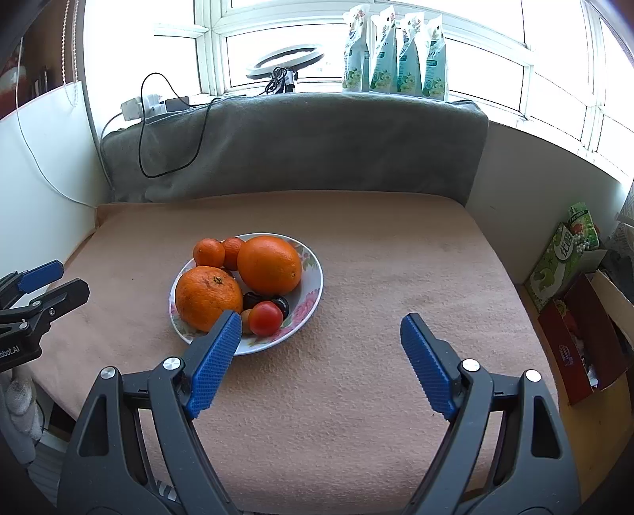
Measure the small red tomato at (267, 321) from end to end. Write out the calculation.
Real size: about 2.9 cm
Edge pixels: (253, 307), (276, 330)
Size in the image = sqrt((276 - 253)^2 + (330 - 307)^2) = 33 px
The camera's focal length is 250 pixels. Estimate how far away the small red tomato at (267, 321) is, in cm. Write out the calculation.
Depth = focal length * real size / size in the image = 250 * 2.9 / 33 = 22.0 cm
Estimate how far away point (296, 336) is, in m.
0.23
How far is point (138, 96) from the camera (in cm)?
32.4
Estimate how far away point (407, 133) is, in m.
0.35
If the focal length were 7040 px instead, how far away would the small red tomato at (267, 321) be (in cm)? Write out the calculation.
Depth = focal length * real size / size in the image = 7040 * 2.9 / 33 = 618.7 cm
